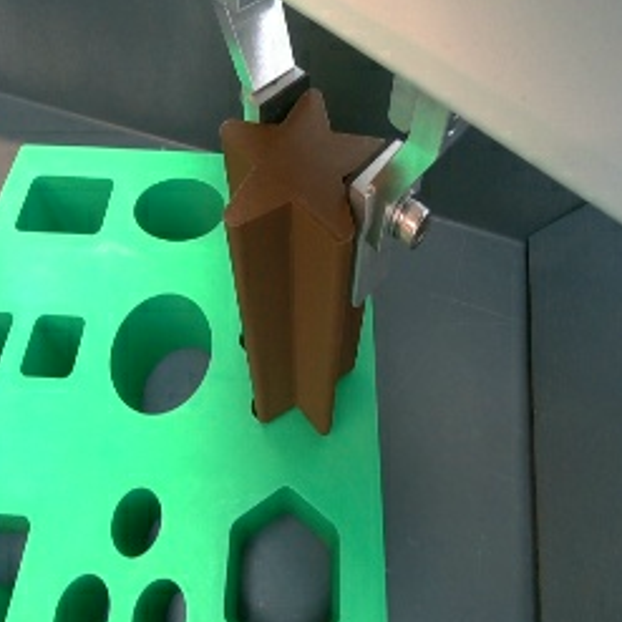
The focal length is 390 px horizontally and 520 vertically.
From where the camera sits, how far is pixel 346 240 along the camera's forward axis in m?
0.110

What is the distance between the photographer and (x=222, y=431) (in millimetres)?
189

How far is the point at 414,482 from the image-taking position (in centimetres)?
23.4

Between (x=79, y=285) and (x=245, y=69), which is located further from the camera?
(x=79, y=285)

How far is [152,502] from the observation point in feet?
0.633

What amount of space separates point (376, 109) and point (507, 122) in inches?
8.95

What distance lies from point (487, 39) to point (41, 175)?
0.893ft

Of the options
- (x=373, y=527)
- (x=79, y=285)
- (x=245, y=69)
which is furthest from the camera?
(x=79, y=285)

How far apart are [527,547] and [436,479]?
2.17 inches

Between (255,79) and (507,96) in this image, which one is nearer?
(507,96)

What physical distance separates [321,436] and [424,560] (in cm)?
8.6

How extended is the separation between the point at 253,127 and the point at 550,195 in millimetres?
241

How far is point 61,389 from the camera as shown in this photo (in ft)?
0.632

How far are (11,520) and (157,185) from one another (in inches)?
6.17

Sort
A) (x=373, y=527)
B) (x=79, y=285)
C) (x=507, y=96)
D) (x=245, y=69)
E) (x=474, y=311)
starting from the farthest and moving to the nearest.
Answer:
(x=474, y=311) > (x=79, y=285) > (x=373, y=527) > (x=245, y=69) > (x=507, y=96)

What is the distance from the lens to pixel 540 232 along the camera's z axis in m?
0.298

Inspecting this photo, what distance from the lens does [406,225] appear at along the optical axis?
114mm

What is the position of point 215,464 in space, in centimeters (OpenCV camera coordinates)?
(-4.5, 5.4, 18.3)

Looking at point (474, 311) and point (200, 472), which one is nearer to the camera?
point (200, 472)

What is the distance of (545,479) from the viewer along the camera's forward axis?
229mm

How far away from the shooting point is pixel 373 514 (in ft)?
0.584

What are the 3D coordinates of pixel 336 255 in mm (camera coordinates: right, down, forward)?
(7, -12, 114)

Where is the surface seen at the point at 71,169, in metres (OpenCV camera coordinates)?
(-0.154, -0.068, 0.248)
